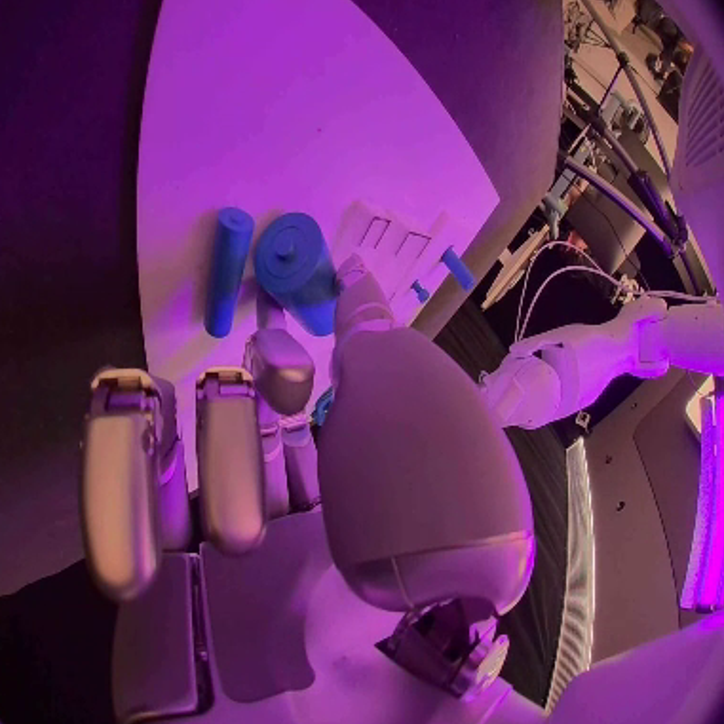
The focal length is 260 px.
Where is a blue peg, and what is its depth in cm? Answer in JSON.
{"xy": [228, 268], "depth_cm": 9.5}
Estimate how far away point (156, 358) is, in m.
0.118
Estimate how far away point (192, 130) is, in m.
0.062
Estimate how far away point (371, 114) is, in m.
0.098
